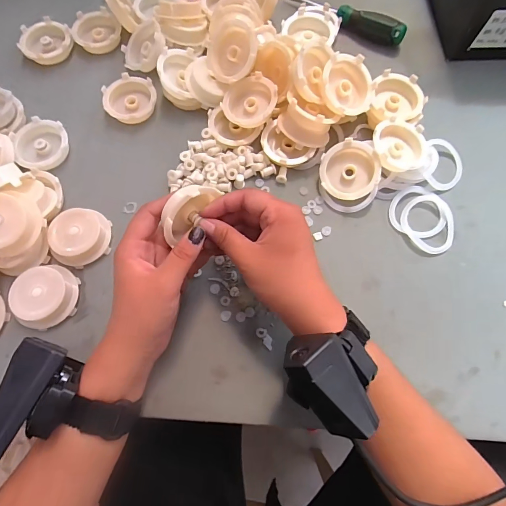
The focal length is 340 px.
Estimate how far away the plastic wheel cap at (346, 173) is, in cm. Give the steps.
Opposite edges: (319, 169), (381, 169)
Real span: about 6.3 cm
Span in the image = 381 - 319 = 62 px
Depth = focal length * real span / span in the image = 340 * 6.3 / 62 = 34.5 cm
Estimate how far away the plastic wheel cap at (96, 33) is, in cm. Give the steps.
Opposite edges: (70, 30), (121, 30)
Real span: about 6.3 cm
Span in the image = 121 - 70 = 51 px
Depth = focal length * real span / span in the image = 340 * 6.3 / 51 = 42.0 cm
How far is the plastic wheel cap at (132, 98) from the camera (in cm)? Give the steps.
Opposite edges: (102, 98), (157, 98)
Real span: about 6.3 cm
Span in the image = 157 - 102 = 55 px
Depth = focal length * real span / span in the image = 340 * 6.3 / 55 = 38.9 cm
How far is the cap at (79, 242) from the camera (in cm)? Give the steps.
Opposite edges: (47, 238), (111, 238)
Real span: about 6.2 cm
Span in the image = 111 - 47 = 64 px
Depth = focal length * real span / span in the image = 340 * 6.2 / 64 = 32.9 cm
